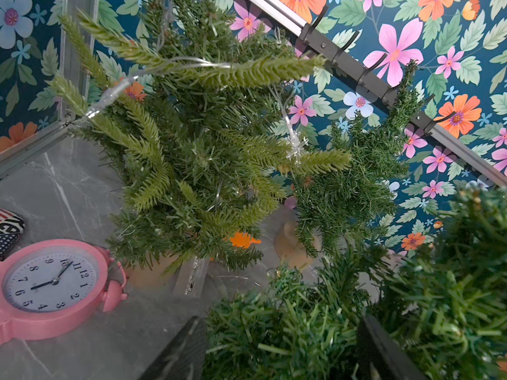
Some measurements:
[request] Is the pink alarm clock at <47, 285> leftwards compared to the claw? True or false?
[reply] True.
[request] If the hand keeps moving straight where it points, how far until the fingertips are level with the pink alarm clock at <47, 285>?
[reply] 0.149 meters.
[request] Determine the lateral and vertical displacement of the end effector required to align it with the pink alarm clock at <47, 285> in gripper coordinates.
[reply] Left 0.288 meters; down 0.139 meters.
